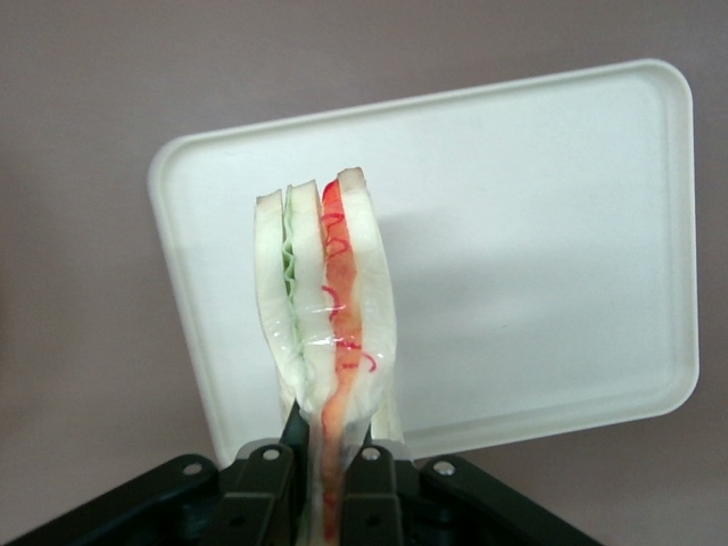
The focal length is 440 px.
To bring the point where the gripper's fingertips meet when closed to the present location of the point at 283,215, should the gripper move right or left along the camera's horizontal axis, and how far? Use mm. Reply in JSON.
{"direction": "left", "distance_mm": 23}

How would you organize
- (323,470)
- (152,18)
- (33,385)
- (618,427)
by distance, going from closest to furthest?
(323,470)
(152,18)
(33,385)
(618,427)

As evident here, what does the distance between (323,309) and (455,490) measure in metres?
0.075

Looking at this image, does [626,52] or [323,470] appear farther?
[626,52]

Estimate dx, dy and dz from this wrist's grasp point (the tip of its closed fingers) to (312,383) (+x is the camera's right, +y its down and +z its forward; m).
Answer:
(-0.006, -0.018, -0.019)

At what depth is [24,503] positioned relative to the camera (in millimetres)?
351

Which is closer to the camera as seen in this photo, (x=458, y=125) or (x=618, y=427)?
(x=458, y=125)

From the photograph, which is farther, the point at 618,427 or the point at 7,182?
the point at 618,427

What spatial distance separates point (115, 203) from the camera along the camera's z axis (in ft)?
1.029

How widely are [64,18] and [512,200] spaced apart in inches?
12.97

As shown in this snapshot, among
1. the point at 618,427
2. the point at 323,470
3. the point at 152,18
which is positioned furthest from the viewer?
the point at 618,427

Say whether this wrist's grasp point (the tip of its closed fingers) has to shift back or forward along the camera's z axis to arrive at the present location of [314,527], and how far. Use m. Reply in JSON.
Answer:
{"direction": "back", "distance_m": 0.039}

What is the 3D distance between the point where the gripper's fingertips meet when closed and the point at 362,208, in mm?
81

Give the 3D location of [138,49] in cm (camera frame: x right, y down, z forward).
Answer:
(-15.5, -15.5, 29.7)

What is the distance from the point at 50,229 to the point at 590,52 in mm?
404

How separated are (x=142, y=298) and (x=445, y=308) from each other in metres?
0.226

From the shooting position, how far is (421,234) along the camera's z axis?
1.062 ft

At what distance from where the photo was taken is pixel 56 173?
1.013 ft

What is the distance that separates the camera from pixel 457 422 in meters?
0.350

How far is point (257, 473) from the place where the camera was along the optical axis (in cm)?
10.9

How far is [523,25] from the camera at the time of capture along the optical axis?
30.3 cm

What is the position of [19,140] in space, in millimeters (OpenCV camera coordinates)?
(-240, -96, 304)

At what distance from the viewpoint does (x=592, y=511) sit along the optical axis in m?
0.370

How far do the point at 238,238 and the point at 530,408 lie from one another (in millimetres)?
262

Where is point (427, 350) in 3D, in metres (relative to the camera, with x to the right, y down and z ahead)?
(0.046, 0.055, 0.339)

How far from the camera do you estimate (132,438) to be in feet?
1.131

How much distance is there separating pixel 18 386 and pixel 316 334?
314mm
